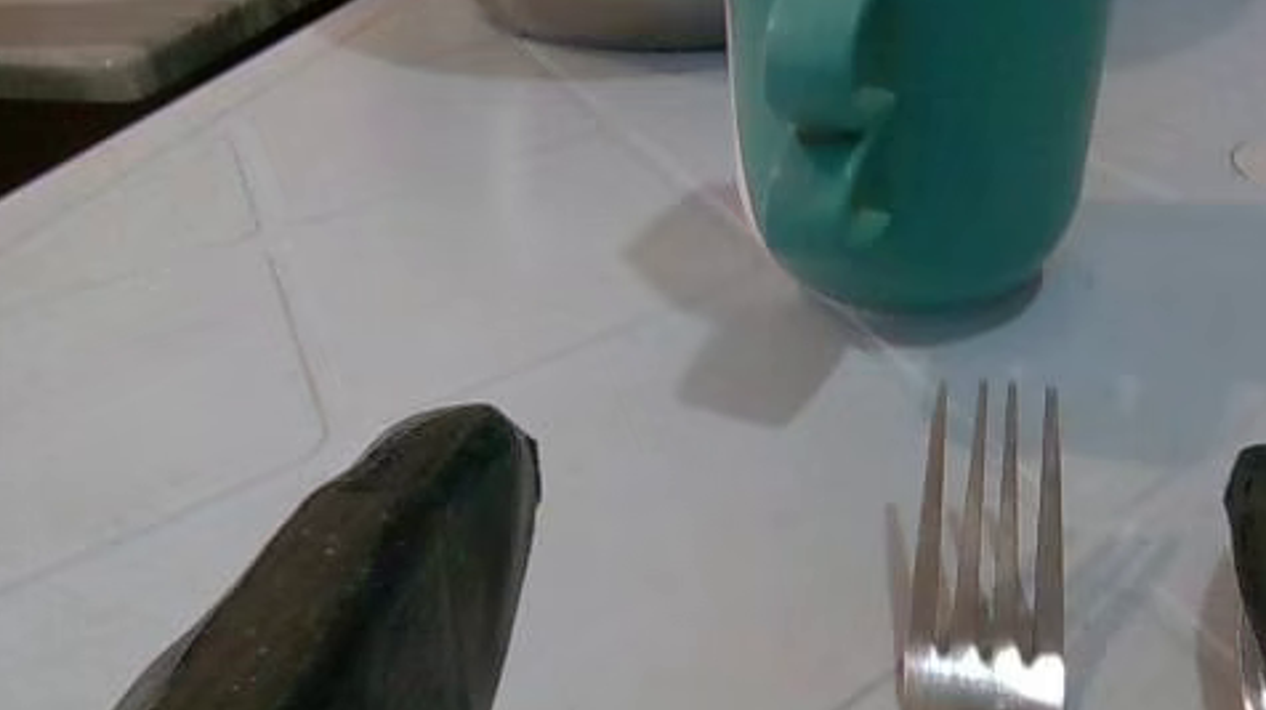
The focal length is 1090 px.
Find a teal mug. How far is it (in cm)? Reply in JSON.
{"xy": [932, 49], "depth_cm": 18.5}
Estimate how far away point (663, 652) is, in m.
0.17
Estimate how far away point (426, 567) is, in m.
0.07
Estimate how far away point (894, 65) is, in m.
0.18
